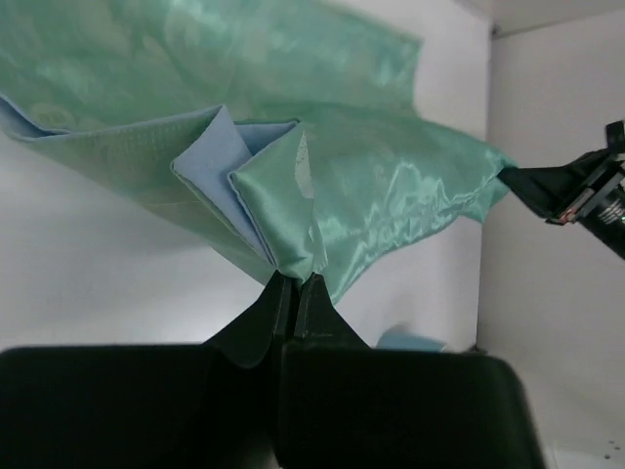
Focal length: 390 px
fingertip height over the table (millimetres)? 232 millimeters
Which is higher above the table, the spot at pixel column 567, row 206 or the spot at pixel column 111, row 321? the spot at pixel column 567, row 206
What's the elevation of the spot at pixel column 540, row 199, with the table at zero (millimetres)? 204 millimeters
